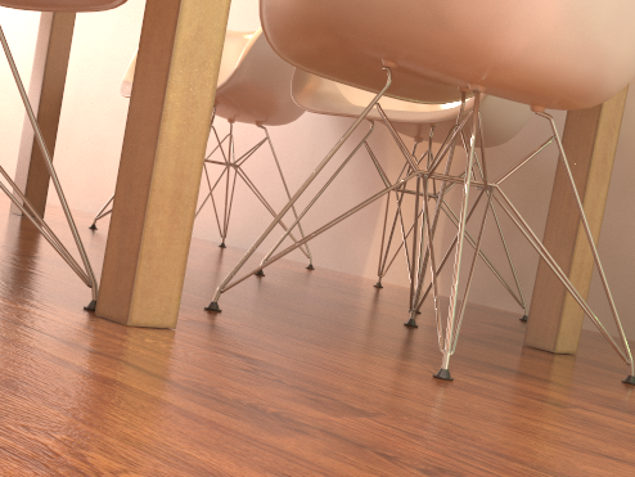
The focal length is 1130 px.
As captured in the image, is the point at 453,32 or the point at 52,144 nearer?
the point at 453,32

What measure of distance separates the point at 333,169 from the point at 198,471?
295 centimetres

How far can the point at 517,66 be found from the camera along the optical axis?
5.21ft

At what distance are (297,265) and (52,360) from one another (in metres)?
2.44

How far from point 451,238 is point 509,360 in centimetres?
149

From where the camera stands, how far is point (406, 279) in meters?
3.42

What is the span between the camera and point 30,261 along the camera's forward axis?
6.86 feet

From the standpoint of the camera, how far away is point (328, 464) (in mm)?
856

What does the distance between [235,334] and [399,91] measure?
26.7 inches

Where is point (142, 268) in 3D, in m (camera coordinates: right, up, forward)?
(-0.22, -0.04, 1.44)

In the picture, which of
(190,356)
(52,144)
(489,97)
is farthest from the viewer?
(52,144)

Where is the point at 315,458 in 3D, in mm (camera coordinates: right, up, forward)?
(-2, -170, 871)

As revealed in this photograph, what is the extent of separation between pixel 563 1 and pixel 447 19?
0.16m

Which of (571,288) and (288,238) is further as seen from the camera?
(288,238)

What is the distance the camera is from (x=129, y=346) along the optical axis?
128 cm

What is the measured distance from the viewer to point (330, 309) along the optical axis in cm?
220

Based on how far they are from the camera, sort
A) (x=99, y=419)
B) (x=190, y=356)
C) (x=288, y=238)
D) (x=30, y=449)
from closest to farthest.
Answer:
1. (x=30, y=449)
2. (x=99, y=419)
3. (x=190, y=356)
4. (x=288, y=238)

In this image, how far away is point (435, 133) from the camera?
2.78m

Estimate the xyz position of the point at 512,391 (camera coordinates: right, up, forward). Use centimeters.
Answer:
(25, -20, 146)

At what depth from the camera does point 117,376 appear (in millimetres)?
1081

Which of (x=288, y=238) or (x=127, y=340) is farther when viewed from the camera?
(x=288, y=238)

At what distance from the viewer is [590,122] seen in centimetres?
209

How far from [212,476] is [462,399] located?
1.97 ft
